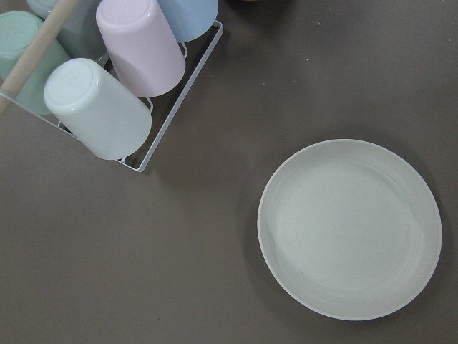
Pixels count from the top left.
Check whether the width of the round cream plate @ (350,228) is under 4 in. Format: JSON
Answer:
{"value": false}
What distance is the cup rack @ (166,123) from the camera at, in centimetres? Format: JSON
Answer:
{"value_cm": 43.4}
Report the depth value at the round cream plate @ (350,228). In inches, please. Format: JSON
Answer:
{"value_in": 15.4}
